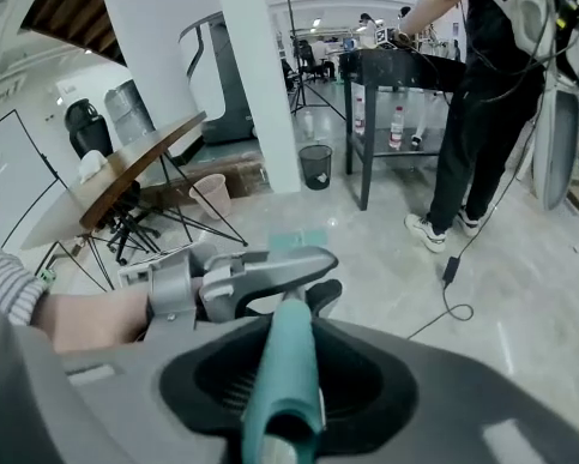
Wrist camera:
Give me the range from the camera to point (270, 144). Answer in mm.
~1082 millimetres
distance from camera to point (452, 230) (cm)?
~85.9 centimetres
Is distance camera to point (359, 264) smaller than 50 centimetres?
No
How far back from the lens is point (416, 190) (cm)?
~113.0 centimetres
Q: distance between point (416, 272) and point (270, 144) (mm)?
~1109 millimetres
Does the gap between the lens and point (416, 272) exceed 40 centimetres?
Yes
